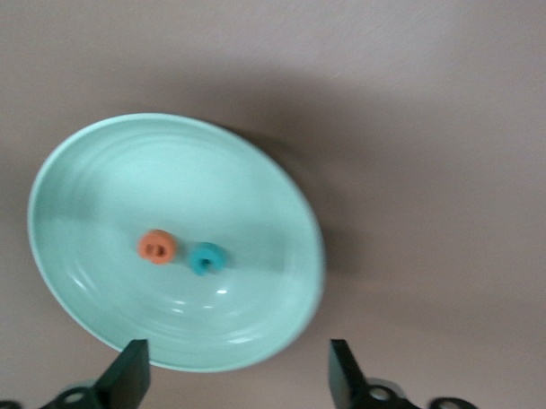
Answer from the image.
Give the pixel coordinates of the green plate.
78,180

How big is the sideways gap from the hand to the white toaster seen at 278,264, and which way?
Not in frame.

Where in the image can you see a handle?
Not in frame.

